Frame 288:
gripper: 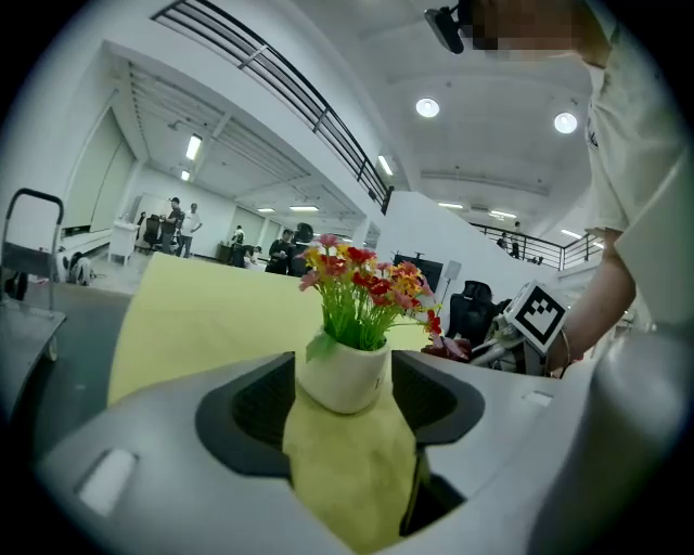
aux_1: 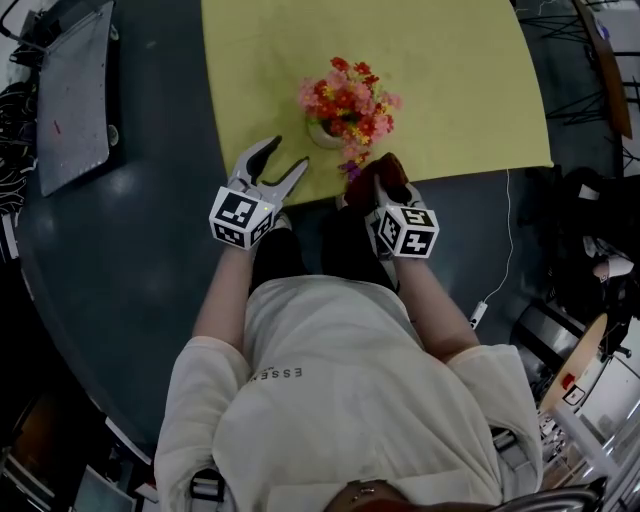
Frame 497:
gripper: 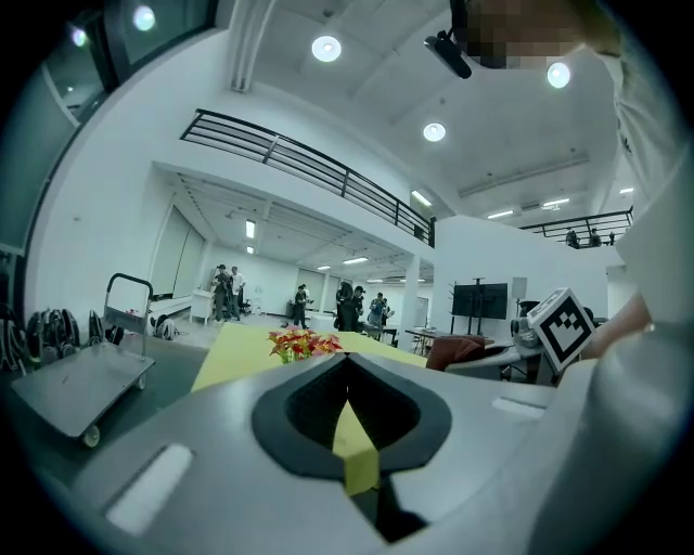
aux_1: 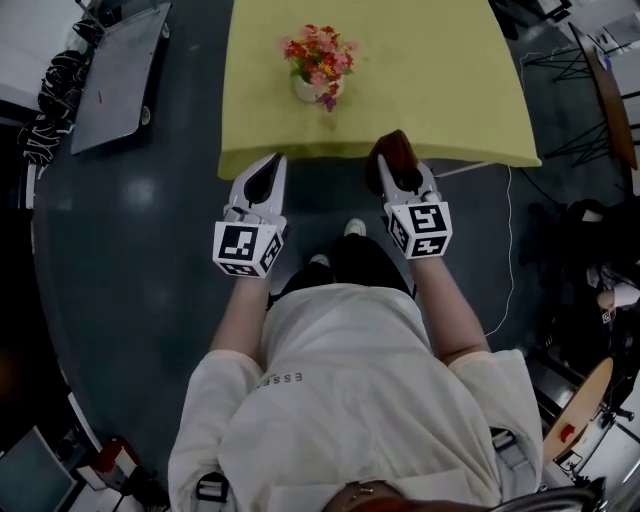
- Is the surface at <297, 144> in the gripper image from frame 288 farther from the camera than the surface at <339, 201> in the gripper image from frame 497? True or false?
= False
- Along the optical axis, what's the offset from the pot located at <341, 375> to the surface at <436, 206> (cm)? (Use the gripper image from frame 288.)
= 383
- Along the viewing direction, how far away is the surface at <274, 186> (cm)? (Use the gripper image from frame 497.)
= 222
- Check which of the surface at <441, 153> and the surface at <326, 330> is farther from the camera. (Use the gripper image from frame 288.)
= surface at <441, 153>
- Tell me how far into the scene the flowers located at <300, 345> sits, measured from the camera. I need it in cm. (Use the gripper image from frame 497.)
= 33
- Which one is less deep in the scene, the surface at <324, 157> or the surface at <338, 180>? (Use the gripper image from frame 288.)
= surface at <324, 157>
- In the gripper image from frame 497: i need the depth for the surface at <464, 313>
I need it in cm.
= 307
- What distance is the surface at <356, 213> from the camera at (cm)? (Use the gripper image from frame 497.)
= 297
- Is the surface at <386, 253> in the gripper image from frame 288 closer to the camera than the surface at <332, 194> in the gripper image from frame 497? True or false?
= False
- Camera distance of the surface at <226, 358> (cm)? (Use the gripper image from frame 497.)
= 46
